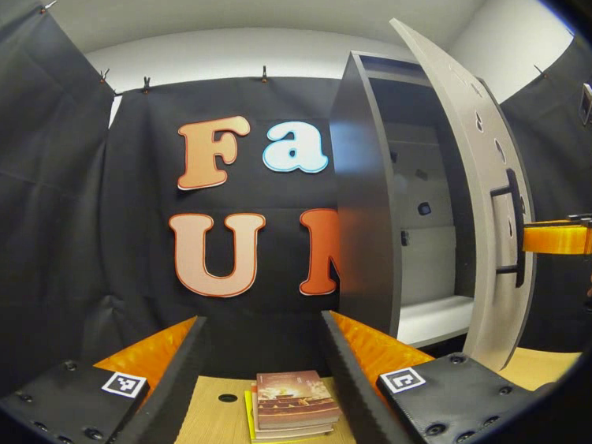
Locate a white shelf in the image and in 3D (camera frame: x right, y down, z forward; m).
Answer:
[435, 319], at (0.300, 0.233, 0.437)

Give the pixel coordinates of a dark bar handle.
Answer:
(517,229)

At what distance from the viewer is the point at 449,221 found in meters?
0.655

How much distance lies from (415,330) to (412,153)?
1.851 ft

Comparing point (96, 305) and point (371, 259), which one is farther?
point (96, 305)

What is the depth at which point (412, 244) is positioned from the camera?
0.634 m

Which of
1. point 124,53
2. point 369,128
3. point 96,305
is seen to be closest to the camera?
point 369,128

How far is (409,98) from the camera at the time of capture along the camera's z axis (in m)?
0.548

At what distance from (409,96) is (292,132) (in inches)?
18.02

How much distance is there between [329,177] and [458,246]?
487 millimetres

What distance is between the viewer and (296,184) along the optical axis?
2.661 feet

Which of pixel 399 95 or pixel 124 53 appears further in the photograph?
pixel 124 53

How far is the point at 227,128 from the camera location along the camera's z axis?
33.66 inches

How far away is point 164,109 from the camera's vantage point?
33.89 inches

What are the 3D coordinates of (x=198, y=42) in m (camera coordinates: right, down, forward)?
(-0.766, -1.723, 1.488)

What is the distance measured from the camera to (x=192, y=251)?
74.9cm

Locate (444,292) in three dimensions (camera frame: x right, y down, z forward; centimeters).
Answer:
(43.6, 23.5, 61.7)

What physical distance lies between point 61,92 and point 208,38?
5.410 ft

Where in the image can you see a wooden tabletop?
(222, 421)

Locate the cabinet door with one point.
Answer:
(474, 176)

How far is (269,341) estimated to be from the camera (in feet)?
2.396
